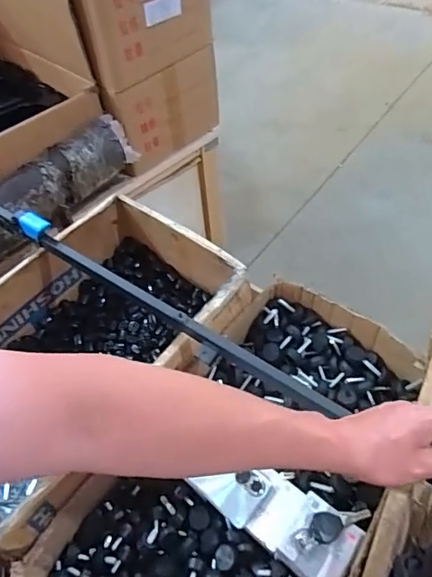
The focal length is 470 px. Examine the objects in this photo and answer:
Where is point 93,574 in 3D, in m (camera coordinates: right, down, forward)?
(-0.159, 0.365, 0.659)

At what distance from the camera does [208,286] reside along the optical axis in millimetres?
948

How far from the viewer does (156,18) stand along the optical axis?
3.355ft

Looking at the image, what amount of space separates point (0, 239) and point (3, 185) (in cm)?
12.8

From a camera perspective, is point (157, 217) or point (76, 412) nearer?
point (76, 412)

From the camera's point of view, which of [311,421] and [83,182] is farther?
[83,182]

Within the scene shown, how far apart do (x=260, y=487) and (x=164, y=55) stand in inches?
37.58

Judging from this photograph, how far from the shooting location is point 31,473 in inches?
14.82

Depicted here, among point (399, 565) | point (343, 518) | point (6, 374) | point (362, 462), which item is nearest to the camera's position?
point (6, 374)

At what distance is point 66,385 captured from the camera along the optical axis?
390 mm

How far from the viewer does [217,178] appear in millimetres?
1711

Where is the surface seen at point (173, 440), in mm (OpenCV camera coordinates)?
(-35, 126, 416)

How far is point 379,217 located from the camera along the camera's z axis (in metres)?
2.09

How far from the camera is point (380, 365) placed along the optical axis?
793 mm

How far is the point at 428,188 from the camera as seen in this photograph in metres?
2.07

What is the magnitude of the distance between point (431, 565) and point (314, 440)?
235mm

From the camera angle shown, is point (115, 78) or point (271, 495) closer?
point (271, 495)

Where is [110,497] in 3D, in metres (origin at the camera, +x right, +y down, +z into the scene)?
(-0.147, 0.286, 0.699)

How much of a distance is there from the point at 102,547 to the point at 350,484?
34.6cm

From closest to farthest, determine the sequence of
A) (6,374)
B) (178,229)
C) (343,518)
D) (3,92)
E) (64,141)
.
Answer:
(6,374)
(343,518)
(178,229)
(64,141)
(3,92)

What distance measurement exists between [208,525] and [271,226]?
1552mm

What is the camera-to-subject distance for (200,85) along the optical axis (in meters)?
1.21

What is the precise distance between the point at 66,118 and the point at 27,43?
0.34 meters
